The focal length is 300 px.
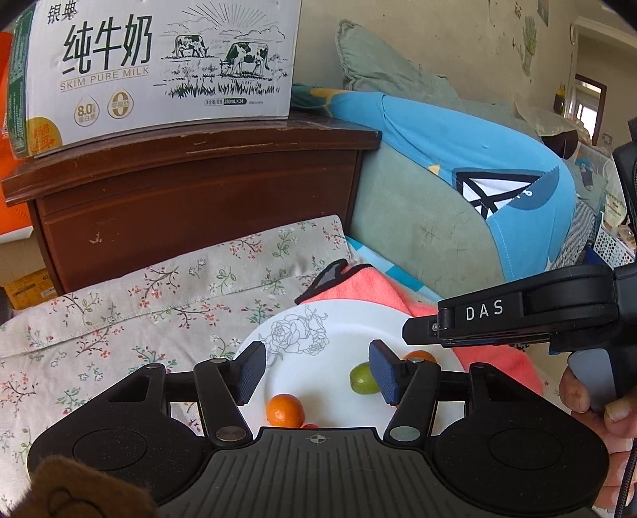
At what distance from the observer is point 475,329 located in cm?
11.2

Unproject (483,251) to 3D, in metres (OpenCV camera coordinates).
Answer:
(0.200, -0.029, 0.323)

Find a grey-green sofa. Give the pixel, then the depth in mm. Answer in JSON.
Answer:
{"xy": [422, 223], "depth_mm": 392}

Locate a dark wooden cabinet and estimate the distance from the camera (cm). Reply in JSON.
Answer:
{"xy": [191, 207], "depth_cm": 30.8}

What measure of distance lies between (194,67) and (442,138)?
314mm

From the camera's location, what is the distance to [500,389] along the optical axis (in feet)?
0.25

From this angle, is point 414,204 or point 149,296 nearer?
point 149,296

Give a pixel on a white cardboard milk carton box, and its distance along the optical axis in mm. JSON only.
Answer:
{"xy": [159, 68], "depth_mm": 234}

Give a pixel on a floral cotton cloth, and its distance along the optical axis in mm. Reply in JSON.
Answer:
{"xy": [131, 307], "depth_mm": 271}

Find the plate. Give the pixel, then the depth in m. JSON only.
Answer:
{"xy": [342, 327], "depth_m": 0.287}

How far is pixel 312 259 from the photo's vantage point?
40.7 centimetres

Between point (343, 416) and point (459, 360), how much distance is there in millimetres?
126

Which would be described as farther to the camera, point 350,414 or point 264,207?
point 264,207

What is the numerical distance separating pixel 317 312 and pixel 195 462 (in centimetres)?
24.5

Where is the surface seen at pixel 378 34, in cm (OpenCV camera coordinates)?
(18.0, -74.0, 67.7)

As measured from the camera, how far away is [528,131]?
3.776 ft

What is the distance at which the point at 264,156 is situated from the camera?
0.33 m

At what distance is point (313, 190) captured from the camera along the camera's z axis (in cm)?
40.7

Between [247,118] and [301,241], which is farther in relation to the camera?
[301,241]

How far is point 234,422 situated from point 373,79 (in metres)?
0.73

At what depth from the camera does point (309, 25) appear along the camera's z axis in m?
0.56

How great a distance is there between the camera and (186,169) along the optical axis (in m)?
0.28
